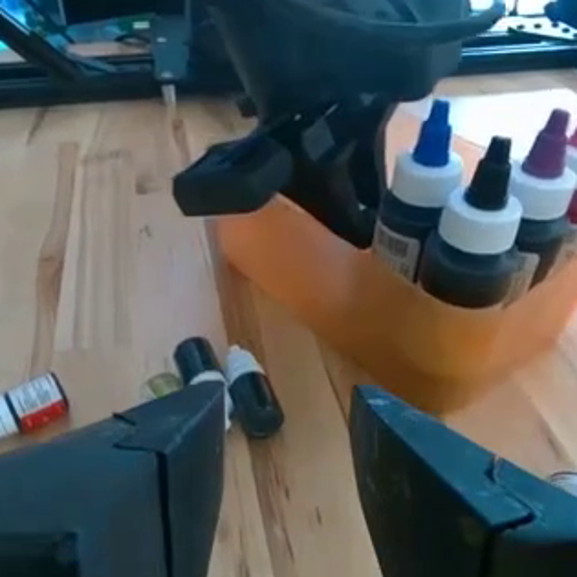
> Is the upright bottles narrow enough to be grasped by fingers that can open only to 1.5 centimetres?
no
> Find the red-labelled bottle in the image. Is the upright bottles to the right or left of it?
right
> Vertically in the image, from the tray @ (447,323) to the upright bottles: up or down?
up
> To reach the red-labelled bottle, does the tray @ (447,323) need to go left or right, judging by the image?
left
